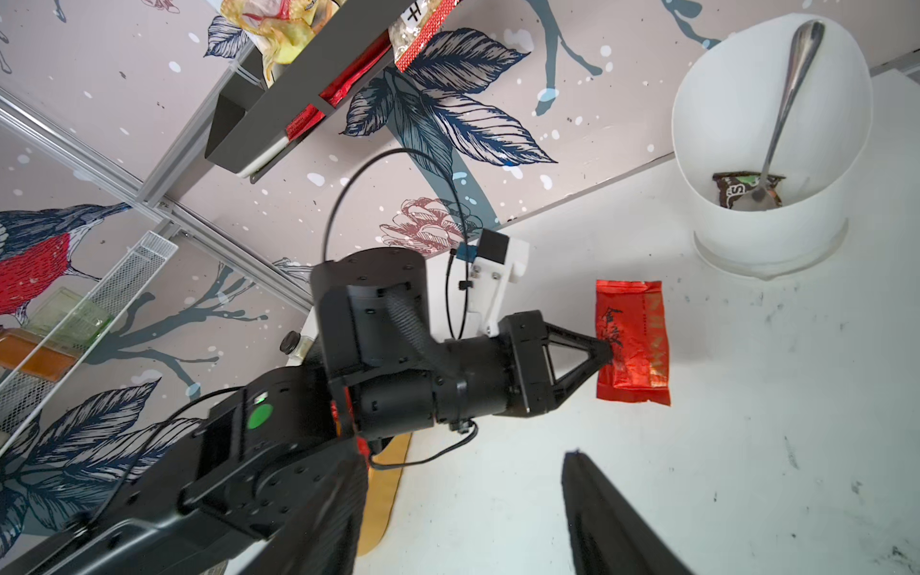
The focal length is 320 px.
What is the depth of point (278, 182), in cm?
66.8
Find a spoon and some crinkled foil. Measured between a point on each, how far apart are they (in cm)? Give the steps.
Spoon: at (786, 100), depth: about 27.2 cm
Crinkled foil: at (633, 342), depth: about 27.0 cm
Offset across the image: about 23.2 cm
Depth offset = 27.2 - 27.0 = 0.2 cm
Total distance = sqrt(offset across the image^2 + depth offset^2) = sqrt(23.2^2 + 0.2^2) = 23.2 cm
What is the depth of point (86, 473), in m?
0.557
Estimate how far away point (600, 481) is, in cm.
8.0
